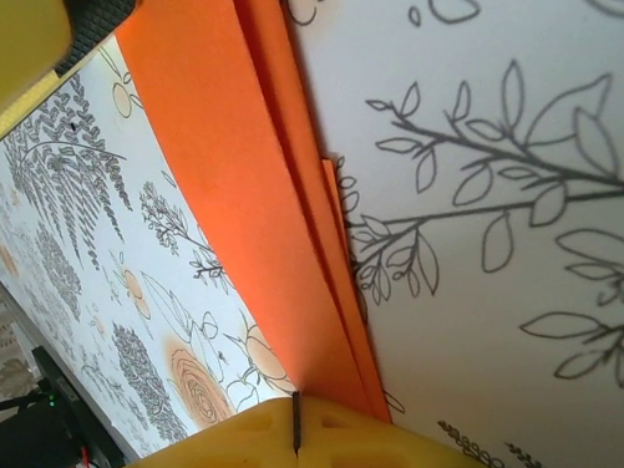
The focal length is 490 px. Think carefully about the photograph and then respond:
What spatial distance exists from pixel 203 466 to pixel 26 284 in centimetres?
35.9

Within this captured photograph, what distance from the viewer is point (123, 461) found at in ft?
1.108

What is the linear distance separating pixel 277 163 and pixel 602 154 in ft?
0.131

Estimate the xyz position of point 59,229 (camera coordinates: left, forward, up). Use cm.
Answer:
(10.9, 20.4, 0.2)

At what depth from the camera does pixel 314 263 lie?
72 mm

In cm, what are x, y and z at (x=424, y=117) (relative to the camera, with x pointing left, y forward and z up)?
(-1.2, 5.2, 1.2)

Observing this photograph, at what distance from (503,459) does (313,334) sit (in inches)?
1.28

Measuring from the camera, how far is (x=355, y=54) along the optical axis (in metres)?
0.055

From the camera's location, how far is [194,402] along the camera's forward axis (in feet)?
0.500

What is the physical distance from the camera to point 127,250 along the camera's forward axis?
0.144m

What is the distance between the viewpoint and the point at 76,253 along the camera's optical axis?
196 mm

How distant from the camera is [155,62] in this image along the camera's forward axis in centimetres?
8.2

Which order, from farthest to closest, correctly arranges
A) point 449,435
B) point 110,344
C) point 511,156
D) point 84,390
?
point 84,390 > point 110,344 > point 449,435 > point 511,156

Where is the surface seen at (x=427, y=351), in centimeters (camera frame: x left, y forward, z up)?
(-1.5, 6.5, -1.6)

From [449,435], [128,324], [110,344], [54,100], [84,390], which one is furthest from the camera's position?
[84,390]

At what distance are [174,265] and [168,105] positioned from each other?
49 mm

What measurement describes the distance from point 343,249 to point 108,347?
189 millimetres

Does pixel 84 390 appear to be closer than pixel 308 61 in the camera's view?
No

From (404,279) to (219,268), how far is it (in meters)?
0.050

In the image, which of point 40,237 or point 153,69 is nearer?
point 153,69

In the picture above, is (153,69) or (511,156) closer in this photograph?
(511,156)

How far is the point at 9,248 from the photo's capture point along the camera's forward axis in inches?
14.14

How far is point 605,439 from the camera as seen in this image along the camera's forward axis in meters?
0.051
